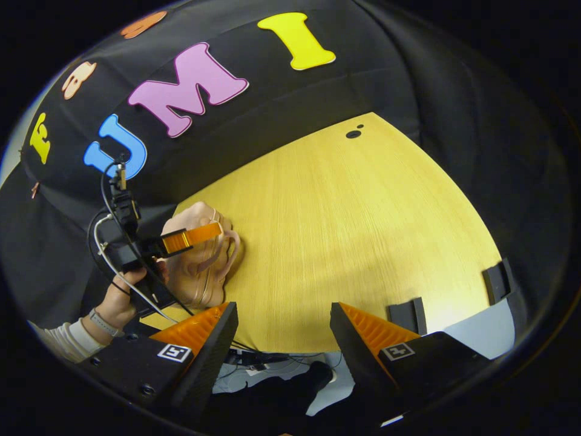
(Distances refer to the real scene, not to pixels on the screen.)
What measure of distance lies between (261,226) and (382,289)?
34.9 cm

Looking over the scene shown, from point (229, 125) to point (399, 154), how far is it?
54.8cm

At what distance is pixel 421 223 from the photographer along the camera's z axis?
0.29 meters

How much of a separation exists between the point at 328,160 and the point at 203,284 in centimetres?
49.9

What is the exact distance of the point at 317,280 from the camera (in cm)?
34.1

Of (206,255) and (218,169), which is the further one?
(218,169)

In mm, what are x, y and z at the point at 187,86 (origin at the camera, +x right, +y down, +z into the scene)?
(-316, -483, 413)

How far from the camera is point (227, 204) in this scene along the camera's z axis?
2.150ft

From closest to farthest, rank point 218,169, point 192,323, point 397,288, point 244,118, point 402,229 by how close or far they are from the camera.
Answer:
point 192,323 < point 397,288 < point 402,229 < point 244,118 < point 218,169

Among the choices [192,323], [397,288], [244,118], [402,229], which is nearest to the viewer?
[192,323]

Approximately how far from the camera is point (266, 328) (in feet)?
1.05

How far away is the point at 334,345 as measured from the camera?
24.4 centimetres

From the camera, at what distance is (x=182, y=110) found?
48.3cm

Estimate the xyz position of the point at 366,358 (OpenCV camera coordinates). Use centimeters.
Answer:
(4.3, 8.5, 7.2)

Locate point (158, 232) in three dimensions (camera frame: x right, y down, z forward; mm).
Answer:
(-675, 82, 823)

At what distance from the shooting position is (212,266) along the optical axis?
0.43 m

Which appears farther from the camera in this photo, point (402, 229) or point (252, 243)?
point (252, 243)

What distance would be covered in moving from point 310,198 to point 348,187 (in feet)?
0.33

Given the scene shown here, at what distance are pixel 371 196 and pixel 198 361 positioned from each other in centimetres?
41.4

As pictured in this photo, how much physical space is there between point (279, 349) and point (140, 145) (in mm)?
863

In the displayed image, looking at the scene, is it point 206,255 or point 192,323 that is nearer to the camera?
point 192,323

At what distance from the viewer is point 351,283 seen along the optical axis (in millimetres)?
302

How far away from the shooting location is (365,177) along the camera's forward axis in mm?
426
